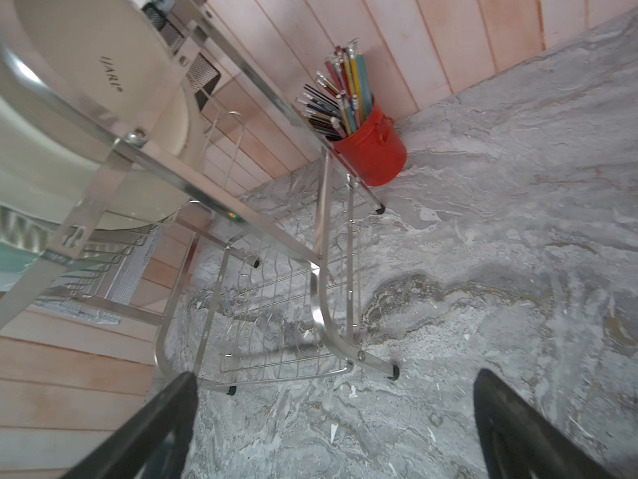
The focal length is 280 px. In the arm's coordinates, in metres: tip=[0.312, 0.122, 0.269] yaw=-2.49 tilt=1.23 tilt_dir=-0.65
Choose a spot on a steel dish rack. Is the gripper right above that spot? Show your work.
Steel dish rack: at (279, 299)
Spot straight below the gripper: (504, 434)
Offset right in the picture ≈ -0.312 m
Offset up in the picture ≈ 0.210 m
Picture right, in the arm's axes = (cos(yaw), sin(yaw)) = (cos(-2.49), sin(-2.49)) = (-0.795, -0.606)
Picture up, in the arm's axes = (-sin(yaw), cos(yaw)) = (0.606, -0.795)
Move = offset right × picture right + offset up × picture up = -0.312 × (-0.795, -0.606) + 0.210 × (0.606, -0.795) = (0.375, 0.022) m
New position = tip + move = (0.312, 0.122) + (0.375, 0.022) = (0.687, 0.144) m
Length of the move = √(0.375² + 0.022²) = 0.376 m
Lined up (within 0.02 m)? 0.376 ≥ 0.02, so no
